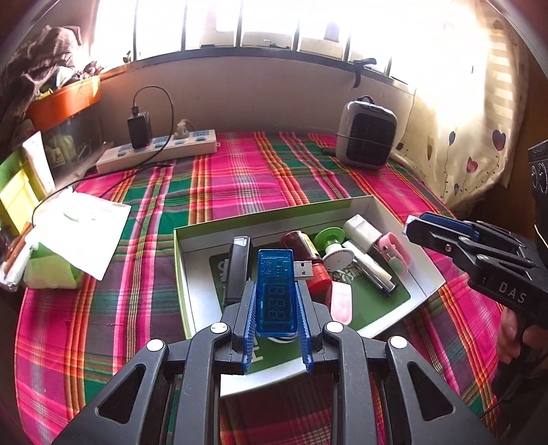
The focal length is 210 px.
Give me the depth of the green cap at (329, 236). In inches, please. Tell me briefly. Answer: The green cap at (329, 236) sits about 8 inches away.
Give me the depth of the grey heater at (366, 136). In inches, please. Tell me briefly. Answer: The grey heater at (366, 136) sits about 13 inches away.
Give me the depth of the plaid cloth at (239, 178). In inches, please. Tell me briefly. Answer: The plaid cloth at (239, 178) sits about 12 inches away.
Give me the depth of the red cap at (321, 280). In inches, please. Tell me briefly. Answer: The red cap at (321, 280) sits about 6 inches away.
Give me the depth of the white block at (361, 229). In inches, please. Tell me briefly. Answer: The white block at (361, 229) sits about 9 inches away.
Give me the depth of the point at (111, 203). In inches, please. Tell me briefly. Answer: The point at (111, 203) sits about 9 inches away.
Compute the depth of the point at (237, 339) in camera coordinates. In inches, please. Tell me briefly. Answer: Its depth is about 3 inches.
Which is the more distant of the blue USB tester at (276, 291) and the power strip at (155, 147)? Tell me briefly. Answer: Probably the power strip.
